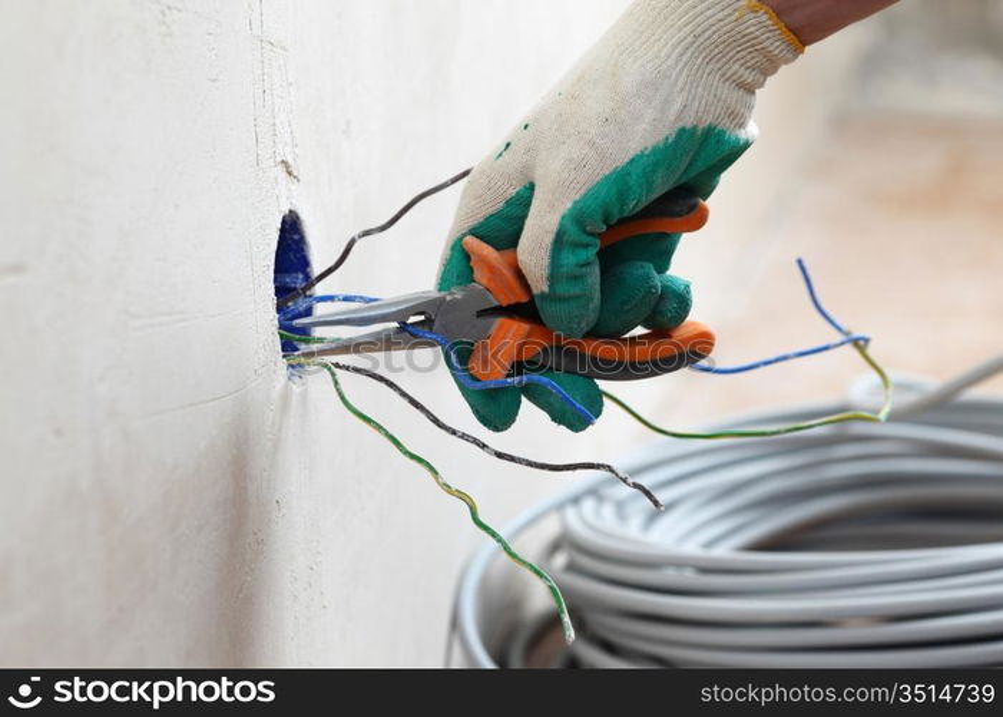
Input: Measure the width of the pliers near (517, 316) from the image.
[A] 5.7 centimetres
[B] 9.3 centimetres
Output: [A] 5.7 centimetres
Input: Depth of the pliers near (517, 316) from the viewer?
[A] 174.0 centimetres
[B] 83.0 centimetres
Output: [B] 83.0 centimetres
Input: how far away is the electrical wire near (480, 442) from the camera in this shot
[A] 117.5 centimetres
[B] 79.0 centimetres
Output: [B] 79.0 centimetres
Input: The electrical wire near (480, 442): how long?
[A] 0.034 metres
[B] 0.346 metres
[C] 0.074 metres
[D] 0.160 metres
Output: [D] 0.160 metres
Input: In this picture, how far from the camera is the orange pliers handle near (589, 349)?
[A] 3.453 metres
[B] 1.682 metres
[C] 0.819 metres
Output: [C] 0.819 metres
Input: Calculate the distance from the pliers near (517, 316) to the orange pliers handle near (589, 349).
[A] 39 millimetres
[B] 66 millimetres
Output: [A] 39 millimetres
